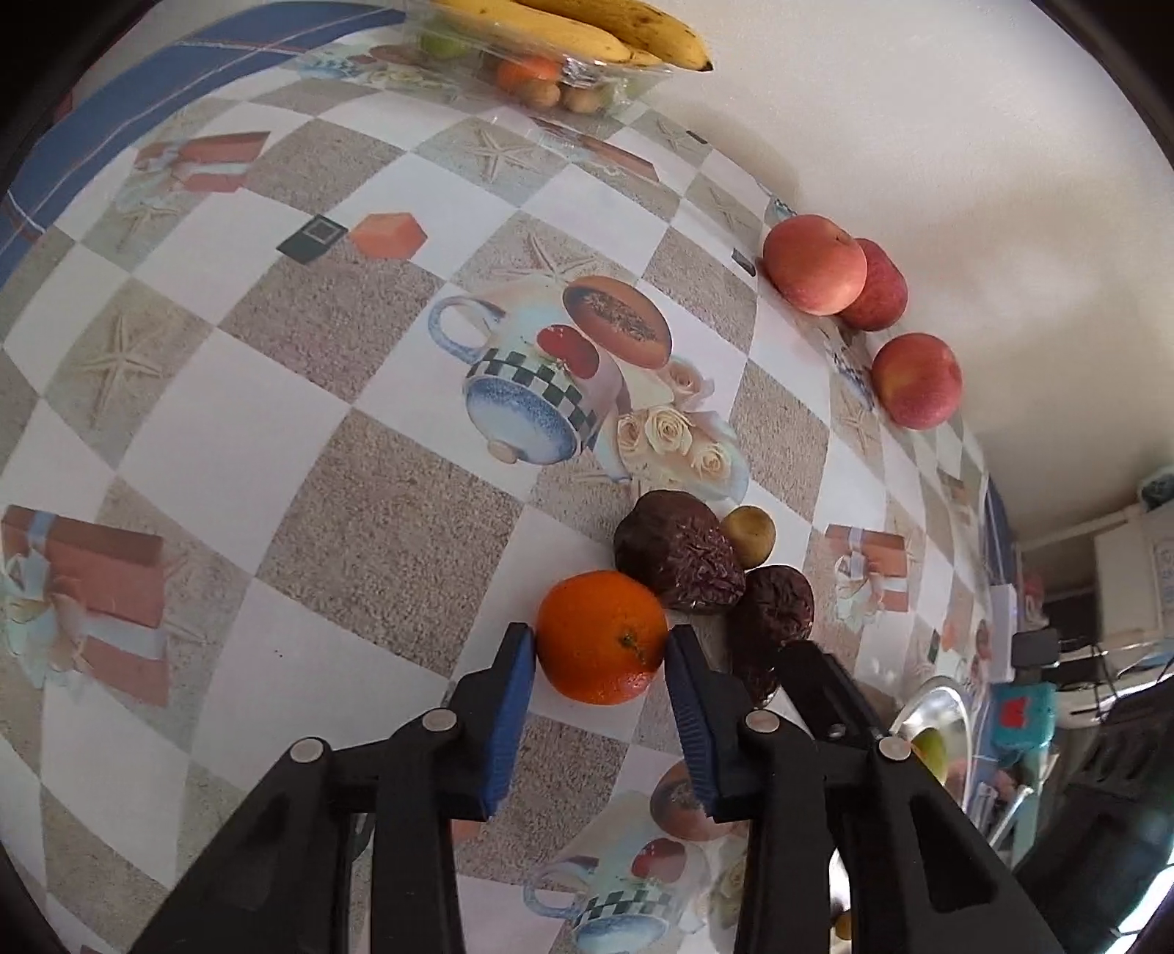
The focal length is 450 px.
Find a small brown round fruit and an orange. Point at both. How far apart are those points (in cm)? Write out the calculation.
Small brown round fruit: pixel (749, 536), depth: about 16.3 cm
Orange: pixel (602, 637), depth: about 11.4 cm
Difference across the image: about 6.1 cm
Depth difference = 16.3 - 11.4 = 4.9 cm
Straight-line distance = sqrt(difference across the image^2 + depth difference^2) = sqrt(6.1^2 + 4.9^2) = 7.8 cm
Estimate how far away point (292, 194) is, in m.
0.121
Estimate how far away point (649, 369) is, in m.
0.180
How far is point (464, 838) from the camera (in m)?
0.108
